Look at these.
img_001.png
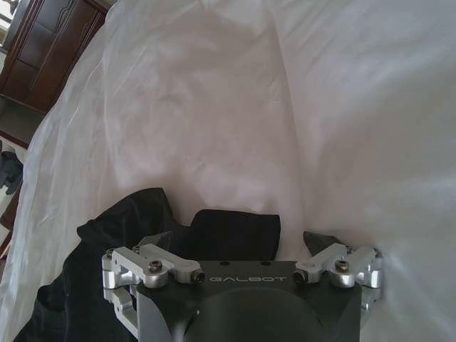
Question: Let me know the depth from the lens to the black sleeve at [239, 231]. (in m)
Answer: about 0.227 m

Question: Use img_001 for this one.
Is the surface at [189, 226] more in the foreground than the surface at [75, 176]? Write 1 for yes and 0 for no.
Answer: 1

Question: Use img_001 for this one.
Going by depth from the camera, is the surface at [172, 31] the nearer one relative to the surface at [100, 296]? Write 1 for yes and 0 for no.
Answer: 0

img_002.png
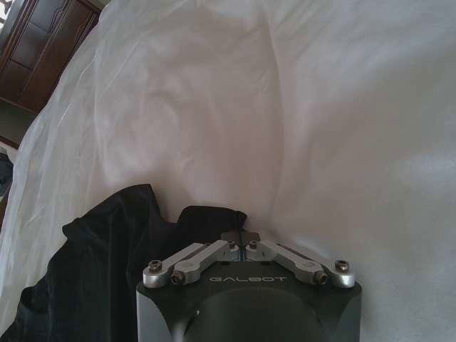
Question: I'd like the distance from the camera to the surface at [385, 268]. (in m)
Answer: about 0.126 m

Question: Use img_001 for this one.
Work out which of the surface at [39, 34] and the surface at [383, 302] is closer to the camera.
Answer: the surface at [383, 302]

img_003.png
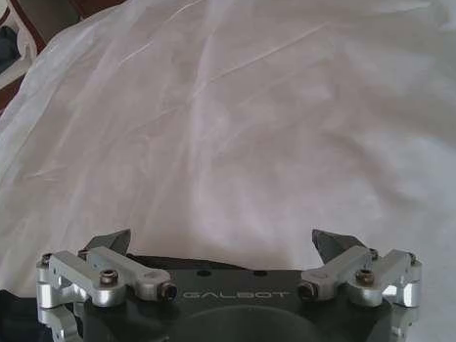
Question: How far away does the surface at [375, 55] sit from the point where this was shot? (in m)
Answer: about 0.370 m

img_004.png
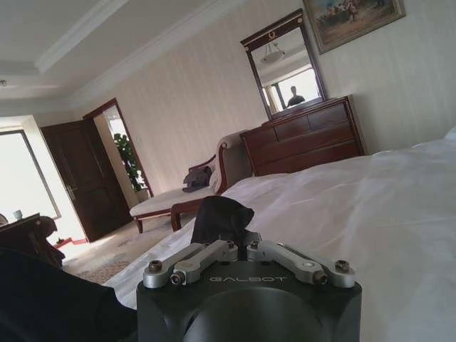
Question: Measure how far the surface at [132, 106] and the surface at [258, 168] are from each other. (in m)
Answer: about 2.398 m

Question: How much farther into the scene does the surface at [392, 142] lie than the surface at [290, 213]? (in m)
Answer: about 2.022 m

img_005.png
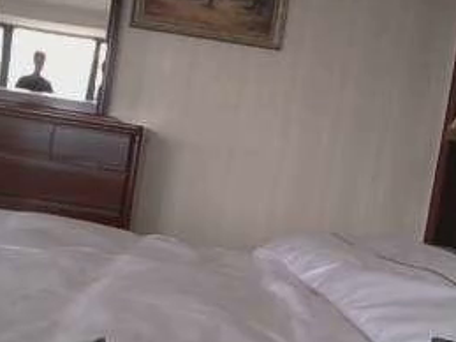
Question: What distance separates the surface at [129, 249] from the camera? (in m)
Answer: about 1.348 m

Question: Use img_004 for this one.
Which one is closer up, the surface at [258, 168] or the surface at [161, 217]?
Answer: the surface at [258, 168]

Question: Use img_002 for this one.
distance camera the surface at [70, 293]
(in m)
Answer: about 0.361 m

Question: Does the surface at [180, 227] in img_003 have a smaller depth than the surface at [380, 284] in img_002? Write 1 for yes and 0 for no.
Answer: 0

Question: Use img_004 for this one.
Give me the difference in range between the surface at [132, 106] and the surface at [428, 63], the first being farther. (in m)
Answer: about 1.780 m

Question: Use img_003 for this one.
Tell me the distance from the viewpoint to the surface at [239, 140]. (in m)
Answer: about 0.387 m

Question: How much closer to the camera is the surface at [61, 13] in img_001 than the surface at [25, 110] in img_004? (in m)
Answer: 2.066 m

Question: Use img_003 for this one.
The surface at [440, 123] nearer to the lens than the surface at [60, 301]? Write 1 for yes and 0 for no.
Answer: 0

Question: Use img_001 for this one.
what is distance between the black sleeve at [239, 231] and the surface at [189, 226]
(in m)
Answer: about 0.074 m

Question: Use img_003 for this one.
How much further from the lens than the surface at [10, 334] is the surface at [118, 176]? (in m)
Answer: about 0.091 m

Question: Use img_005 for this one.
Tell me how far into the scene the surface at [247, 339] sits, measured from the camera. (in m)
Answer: about 0.841 m

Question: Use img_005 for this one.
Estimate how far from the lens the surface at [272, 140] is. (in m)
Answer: about 3.628 m

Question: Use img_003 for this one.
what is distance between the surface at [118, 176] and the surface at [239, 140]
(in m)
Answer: about 0.168 m

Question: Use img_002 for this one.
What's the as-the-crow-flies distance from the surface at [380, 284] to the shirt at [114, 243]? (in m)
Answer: about 0.267 m

